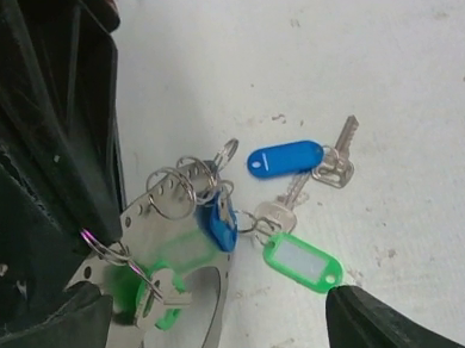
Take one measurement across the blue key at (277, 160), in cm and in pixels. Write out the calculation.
Actual size ≈ 4.8 cm
Endpoints: (249, 166), (324, 152)
Size in pixels = √((324 − 249)² + (166 − 152)²) = 76 px
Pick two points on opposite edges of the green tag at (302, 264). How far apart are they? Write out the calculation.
Actual size ≈ 2.3 cm
Endpoints: (294, 280), (312, 247)
Size in pixels = √((312 − 294)² + (280 − 247)²) = 38 px
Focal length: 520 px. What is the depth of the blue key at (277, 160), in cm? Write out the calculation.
Depth = focal length × actual size / size in pixels = 520 × 4.8 / 76 = 32.8 cm
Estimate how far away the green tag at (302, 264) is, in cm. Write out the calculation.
Depth = focal length × actual size / size in pixels = 520 × 2.3 / 38 = 31.5 cm
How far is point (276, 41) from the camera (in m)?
0.373
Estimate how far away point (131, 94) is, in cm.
36.5
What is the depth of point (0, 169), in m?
0.346
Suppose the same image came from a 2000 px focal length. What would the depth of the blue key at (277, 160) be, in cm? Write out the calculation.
Depth = focal length × actual size / size in pixels = 2000 × 4.8 / 76 = 126.3 cm
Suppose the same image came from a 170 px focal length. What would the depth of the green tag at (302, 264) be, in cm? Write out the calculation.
Depth = focal length × actual size / size in pixels = 170 × 2.3 / 38 = 10.3 cm
